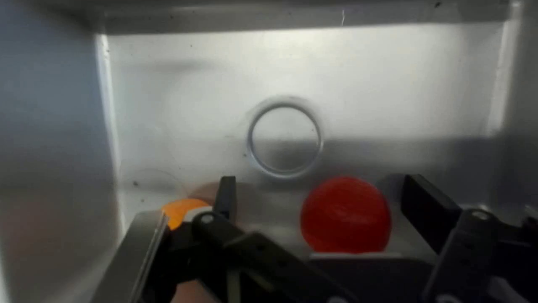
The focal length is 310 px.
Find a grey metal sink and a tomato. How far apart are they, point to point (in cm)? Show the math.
Grey metal sink: at (285, 63), depth ≈ 16.6 cm
Tomato: at (345, 215), depth ≈ 14.7 cm
Difference in the image plane ≈ 8.3 cm
Depth difference = 16.6 − 14.7 = 1.9 cm
Total distance = √(difference in the image plane² + depth difference²) = √(8.3² + 1.9²) = 8.5 cm
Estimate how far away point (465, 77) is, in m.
0.153
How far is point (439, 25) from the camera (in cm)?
15.0
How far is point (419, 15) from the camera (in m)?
0.150
